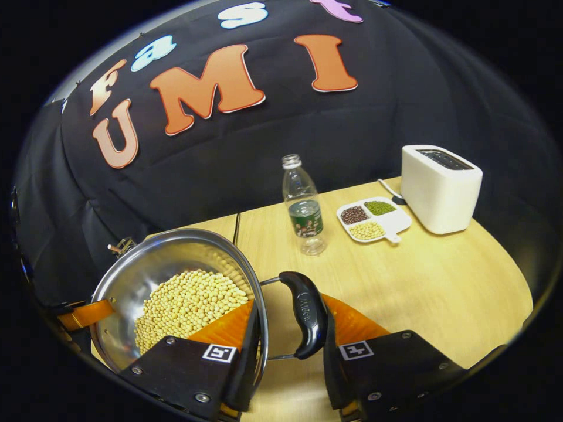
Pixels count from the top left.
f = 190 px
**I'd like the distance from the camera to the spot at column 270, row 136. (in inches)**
Approximately 21.8in.

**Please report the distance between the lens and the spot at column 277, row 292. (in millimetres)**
The depth is 307mm.

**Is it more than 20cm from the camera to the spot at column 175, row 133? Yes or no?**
yes

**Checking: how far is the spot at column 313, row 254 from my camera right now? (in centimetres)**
37.3cm, roughly.

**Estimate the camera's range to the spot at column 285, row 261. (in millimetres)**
Roughly 383mm.

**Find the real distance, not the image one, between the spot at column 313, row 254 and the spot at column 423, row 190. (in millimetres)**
They're about 288mm apart.

